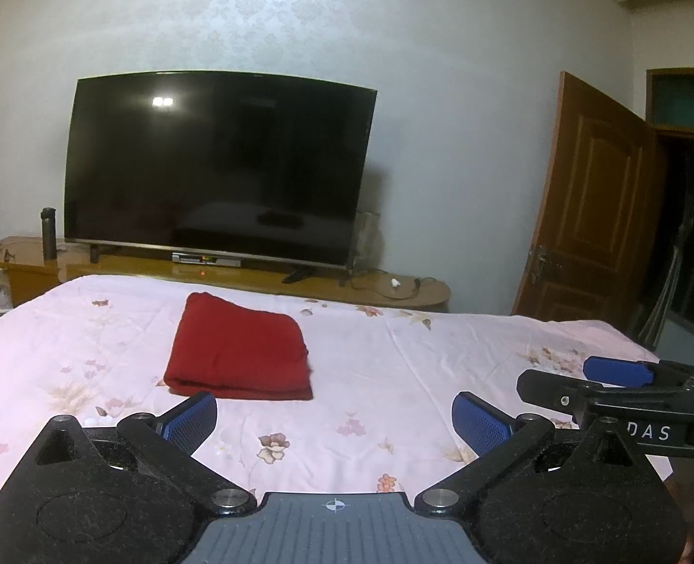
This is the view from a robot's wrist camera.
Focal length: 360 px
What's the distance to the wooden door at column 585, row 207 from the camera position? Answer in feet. 5.3
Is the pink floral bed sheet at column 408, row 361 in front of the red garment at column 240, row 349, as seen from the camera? nope
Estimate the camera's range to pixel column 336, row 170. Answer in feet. 4.3
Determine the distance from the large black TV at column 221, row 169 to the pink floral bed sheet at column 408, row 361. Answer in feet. 3.2
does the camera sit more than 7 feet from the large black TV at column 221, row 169 nope
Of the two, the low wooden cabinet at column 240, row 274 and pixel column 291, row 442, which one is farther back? low wooden cabinet at column 240, row 274
